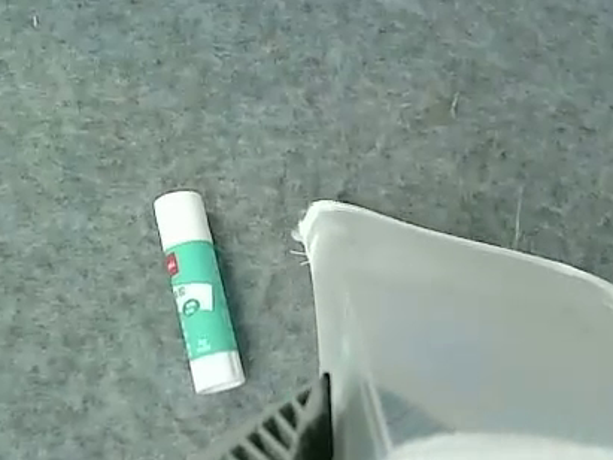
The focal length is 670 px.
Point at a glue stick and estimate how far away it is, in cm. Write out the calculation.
Location: (185, 236)
Endpoints: (174, 191), (221, 390)
Apparent size = √((221 − 174)² + (390 − 191)²) = 204 px
Real size ≈ 8.6 cm
Depth = focal length × real size / apparent size = 670 × 8.6 / 204 = 28.2 cm
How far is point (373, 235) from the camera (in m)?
0.286
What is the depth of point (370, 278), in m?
0.274
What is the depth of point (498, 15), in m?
0.317
